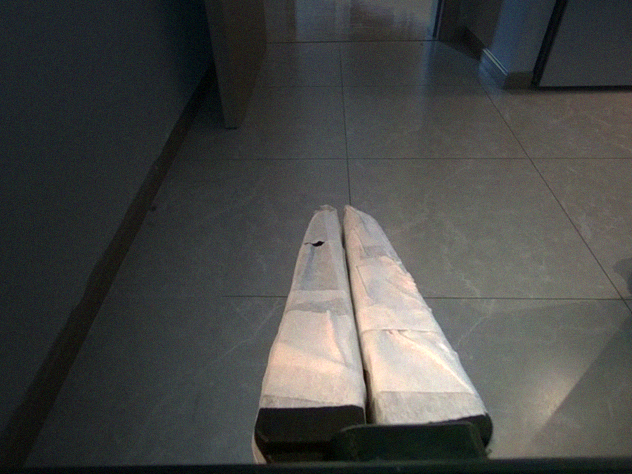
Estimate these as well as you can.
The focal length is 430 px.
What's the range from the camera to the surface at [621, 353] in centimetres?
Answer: 88
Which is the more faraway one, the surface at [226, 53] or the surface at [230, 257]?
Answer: surface at [226, 53]
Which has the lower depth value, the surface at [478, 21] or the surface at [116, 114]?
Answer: surface at [116, 114]
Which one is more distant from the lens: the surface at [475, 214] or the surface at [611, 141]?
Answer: surface at [611, 141]
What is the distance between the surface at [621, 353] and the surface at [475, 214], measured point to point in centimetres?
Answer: 49
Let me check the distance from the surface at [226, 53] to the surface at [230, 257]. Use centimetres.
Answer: 74
